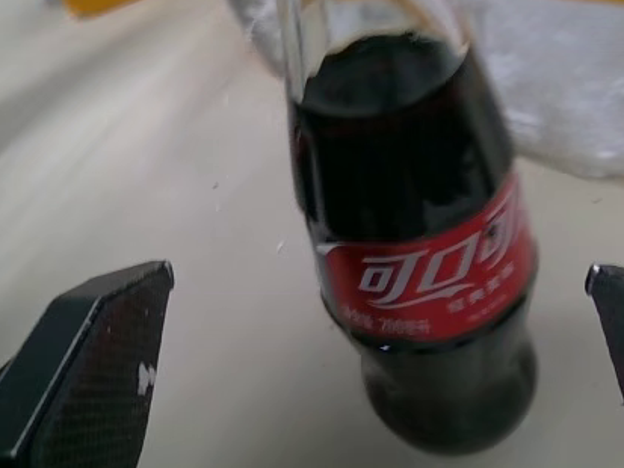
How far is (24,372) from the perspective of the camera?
0.064 metres

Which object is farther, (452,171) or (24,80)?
(24,80)

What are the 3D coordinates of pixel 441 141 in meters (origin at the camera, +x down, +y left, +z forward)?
(-0.018, -0.025, 0.114)

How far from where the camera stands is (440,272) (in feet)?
0.421

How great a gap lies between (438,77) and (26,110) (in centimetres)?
39.7

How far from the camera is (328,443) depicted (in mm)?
204

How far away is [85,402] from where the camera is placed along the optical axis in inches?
2.61

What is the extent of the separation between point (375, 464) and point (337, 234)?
0.102m

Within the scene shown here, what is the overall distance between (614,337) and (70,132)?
37.0 cm

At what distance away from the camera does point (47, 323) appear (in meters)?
0.072

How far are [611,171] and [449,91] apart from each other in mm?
159

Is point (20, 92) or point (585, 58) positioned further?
point (20, 92)

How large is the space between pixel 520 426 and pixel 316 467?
0.068m

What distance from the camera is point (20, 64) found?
486 millimetres

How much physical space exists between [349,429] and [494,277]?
0.095m

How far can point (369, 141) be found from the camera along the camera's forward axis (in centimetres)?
11.3

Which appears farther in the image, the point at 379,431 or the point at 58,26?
the point at 58,26

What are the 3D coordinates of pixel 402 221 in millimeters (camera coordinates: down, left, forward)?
(-3, -18, 121)

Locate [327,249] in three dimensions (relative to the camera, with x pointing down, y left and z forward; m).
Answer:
(0.004, -0.003, 0.134)

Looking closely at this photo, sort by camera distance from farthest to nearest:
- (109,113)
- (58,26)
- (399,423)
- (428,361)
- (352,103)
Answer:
(58,26), (109,113), (399,423), (428,361), (352,103)

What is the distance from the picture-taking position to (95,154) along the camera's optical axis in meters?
0.364

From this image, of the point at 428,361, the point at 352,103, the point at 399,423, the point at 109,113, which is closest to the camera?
the point at 352,103

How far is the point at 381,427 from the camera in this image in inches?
7.97
